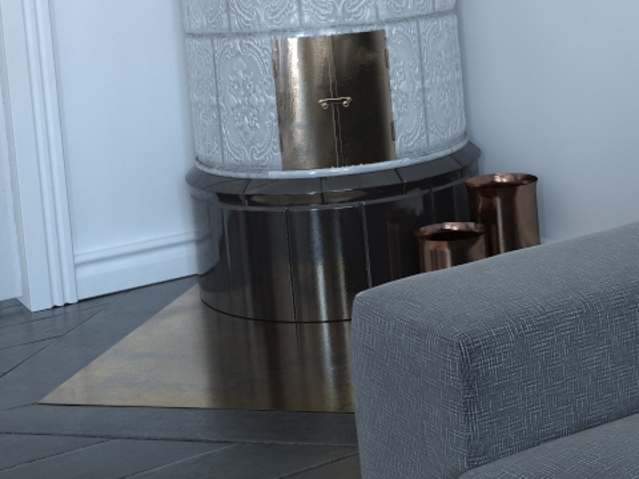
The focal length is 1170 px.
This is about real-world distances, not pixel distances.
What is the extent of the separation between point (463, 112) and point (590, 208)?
453 mm

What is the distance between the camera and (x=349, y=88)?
2.71 meters

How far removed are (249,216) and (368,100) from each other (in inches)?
15.5

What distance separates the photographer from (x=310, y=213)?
2751mm

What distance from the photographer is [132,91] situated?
3169mm

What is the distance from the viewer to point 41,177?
307 centimetres

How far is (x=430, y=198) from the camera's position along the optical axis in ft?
9.23

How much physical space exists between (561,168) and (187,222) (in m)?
1.08

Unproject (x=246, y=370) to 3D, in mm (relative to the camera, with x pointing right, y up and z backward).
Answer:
(-150, -265, -2544)

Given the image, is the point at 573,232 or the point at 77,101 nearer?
the point at 573,232

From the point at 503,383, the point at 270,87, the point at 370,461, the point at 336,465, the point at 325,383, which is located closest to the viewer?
the point at 503,383

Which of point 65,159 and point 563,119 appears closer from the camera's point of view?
point 563,119

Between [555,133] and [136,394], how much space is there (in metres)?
1.12

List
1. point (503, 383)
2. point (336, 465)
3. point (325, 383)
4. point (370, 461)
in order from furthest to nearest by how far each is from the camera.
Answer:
point (325, 383)
point (336, 465)
point (370, 461)
point (503, 383)

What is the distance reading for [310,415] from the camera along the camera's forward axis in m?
2.28

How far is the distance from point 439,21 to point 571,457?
6.05 feet

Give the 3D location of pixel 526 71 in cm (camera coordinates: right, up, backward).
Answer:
(50, 40, -282)

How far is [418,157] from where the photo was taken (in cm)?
280

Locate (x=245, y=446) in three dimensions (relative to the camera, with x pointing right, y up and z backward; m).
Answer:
(-0.13, -0.36, -2.18)

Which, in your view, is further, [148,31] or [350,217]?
[148,31]

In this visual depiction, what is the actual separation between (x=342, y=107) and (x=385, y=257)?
0.36m

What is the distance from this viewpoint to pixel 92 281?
3192 mm

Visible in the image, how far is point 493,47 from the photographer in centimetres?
292
